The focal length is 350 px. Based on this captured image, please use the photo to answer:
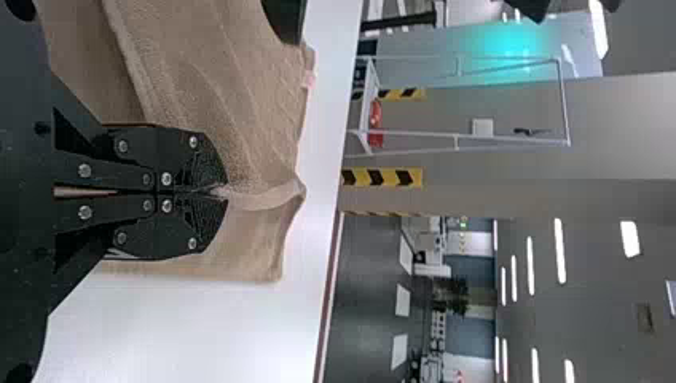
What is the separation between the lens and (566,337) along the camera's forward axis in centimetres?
530.9

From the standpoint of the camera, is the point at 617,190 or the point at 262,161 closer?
the point at 262,161

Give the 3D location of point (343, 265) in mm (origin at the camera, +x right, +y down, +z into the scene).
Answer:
(4, 735, 3366)

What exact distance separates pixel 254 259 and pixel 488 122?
2139 mm

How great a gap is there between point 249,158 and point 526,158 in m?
2.064

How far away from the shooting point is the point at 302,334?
1.677ft

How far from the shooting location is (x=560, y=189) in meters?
2.064

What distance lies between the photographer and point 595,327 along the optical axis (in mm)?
4236

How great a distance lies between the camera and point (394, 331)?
6.276 m

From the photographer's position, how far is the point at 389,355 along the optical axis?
5954 millimetres

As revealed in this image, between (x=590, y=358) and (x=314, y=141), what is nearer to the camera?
(x=314, y=141)

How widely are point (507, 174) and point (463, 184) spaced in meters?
0.261

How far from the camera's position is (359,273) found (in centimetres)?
395.7

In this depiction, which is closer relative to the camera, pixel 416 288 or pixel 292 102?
pixel 292 102

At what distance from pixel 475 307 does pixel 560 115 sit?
45.586 ft

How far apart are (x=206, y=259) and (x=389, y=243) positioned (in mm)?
5534

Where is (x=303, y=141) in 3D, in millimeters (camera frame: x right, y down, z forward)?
(-59, -73, 522)

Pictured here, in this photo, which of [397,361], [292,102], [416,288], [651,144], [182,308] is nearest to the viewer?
[182,308]

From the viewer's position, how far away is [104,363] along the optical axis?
0.760 feet

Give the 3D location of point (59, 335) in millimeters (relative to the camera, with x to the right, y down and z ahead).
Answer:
(-175, 90, 212)

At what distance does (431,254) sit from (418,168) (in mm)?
7347

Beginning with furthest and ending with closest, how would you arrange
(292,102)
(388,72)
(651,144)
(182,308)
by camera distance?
(388,72), (651,144), (292,102), (182,308)

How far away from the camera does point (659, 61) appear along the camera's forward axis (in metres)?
3.125
